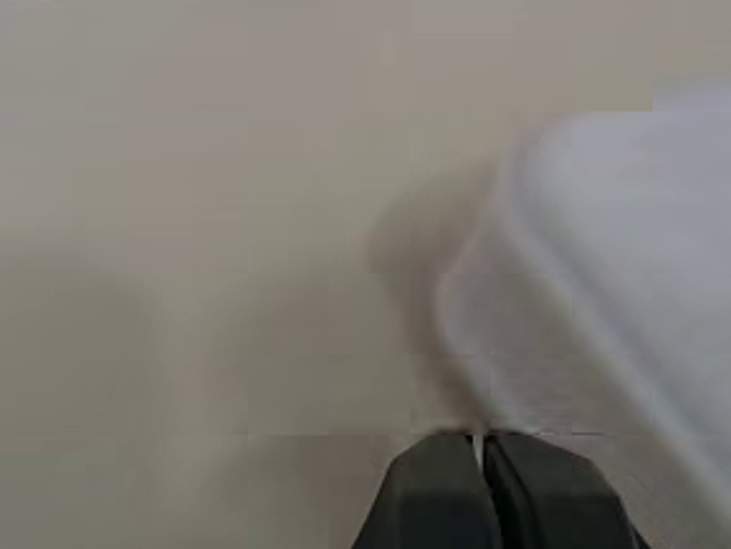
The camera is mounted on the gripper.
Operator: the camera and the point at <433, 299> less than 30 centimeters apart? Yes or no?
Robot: yes
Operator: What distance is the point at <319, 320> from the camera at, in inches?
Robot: ~5.2 inches
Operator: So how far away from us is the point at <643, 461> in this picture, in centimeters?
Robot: ~10.4 centimeters
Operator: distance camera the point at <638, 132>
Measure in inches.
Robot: ~4.9 inches
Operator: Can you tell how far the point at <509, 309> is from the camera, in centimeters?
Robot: ~11.7 centimeters
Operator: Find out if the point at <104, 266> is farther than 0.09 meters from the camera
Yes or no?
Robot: yes
